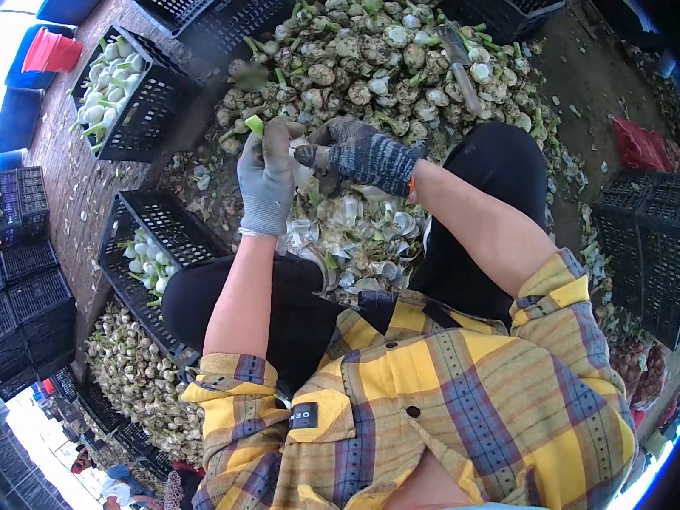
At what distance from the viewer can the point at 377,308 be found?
0.52 metres

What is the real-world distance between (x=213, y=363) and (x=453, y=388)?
24.6 centimetres

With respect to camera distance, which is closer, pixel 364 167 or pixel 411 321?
pixel 364 167

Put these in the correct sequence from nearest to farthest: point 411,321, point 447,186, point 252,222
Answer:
point 447,186 → point 252,222 → point 411,321

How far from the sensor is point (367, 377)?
0.25 metres

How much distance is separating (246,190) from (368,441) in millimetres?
270

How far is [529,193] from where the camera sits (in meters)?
0.22

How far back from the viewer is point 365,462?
165 millimetres

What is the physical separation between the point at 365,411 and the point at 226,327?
0.17 m

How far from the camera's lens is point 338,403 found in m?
0.21

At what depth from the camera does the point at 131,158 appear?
23.47 inches

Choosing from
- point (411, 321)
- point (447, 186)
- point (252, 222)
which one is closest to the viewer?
point (447, 186)

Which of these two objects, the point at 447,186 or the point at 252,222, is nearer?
the point at 447,186

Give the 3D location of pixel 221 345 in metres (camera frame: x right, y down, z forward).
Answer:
(-0.133, 0.104, 0.264)

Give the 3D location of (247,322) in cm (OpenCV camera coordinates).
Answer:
(-10.2, 7.6, 27.3)

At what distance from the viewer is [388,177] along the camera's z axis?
0.791 ft

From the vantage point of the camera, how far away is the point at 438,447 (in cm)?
13.8

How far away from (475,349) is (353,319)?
0.739 feet

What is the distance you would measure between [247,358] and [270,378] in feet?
0.14

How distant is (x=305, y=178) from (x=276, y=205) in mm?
56

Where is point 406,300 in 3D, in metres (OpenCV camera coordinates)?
(0.105, 0.071, 0.401)

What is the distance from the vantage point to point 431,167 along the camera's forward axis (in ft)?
0.76
